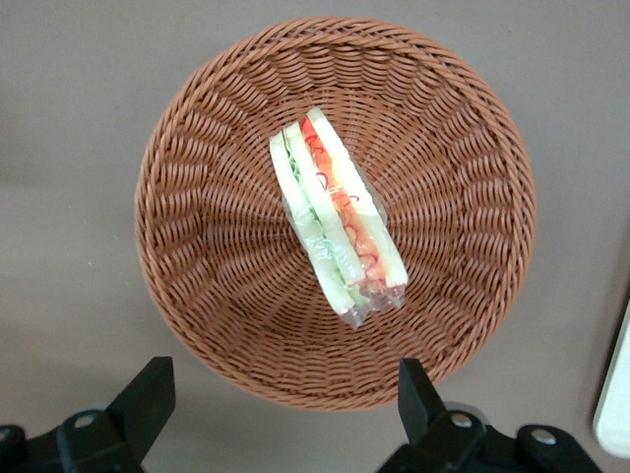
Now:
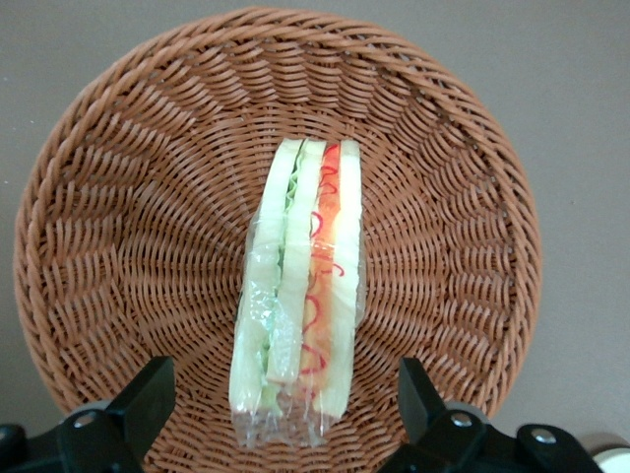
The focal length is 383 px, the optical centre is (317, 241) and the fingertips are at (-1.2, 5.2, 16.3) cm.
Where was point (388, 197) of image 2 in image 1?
[392, 146]
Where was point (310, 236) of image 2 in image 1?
[324, 189]
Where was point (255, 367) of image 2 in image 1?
[336, 283]
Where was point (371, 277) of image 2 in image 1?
[395, 212]
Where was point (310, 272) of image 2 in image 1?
[337, 211]
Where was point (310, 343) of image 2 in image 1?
[361, 251]
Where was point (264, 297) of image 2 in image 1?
[318, 242]
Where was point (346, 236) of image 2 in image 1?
[345, 173]
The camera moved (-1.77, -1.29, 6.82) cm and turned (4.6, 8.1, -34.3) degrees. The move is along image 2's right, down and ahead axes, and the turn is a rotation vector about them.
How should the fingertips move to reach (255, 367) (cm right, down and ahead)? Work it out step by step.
Same point in image 1: (336, 283)
Lens distortion: small
With the camera's turn undone = (336, 283) rotated by (-4.6, -8.1, 34.3) degrees = (248, 301)
Parallax in y = 301 − 367 = -66 px
Pixels from centre = 301 − 241 = 60 px
Depth = (focal length × move down − pixels from centre × move ahead) ÷ parallax = (383 × (-1.29) − 60 × 6.82) ÷ (-66) = (-494.07 − 409.2) ÷ (-66) = -903.27 ÷ (-66) = 13.7 cm
Right of the camera = (x − centre x) × depth ÷ focal length = (255 − 317) × 13.7 ÷ 383 = -2.2 cm
Down from the camera = (y − centre y) × depth ÷ focal length = (367 − 241) × 13.7 ÷ 383 = 4.5 cm
From the fingertips = (right, down, depth) − fingertips = (-2.2, 4.5, 13.7) − (-1.2, 5.2, 16.3) = (-1.0, -0.7, -2.6) cm
Would the fingertips close on that exact spot? maybe
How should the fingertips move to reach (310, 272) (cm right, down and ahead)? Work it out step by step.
Same point in image 1: (337, 211)
Lens distortion: small
With the camera's turn undone = (337, 211) rotated by (-4.6, -8.1, 34.3) degrees = (290, 241)
Parallax in y = 241 − 272 = -31 px
Pixels from centre = 241 − 241 = 0 px
Depth = (focal length × move down − pixels from centre × move ahead) ÷ parallax = (383 × (-1.29) − 0 × 6.82) ÷ (-31) = (-494.07 − 0) ÷ (-31) = -494.07 ÷ (-31) = 15.9 cm
Right of the camera = (x − centre x) × depth ÷ focal length = (310 − 317) × 15.9 ÷ 383 = -0.3 cm
Down from the camera = (y − centre y) × depth ÷ focal length = (272 − 241) × 15.9 ÷ 383 = 1.3 cm
From the fingertips = (right, down, depth) − fingertips = (-0.3, 1.3, 15.9) − (-1.2, 5.2, 16.3) = (0.9, -3.9, -0.4) cm
Would the fingertips close on that exact spot? no
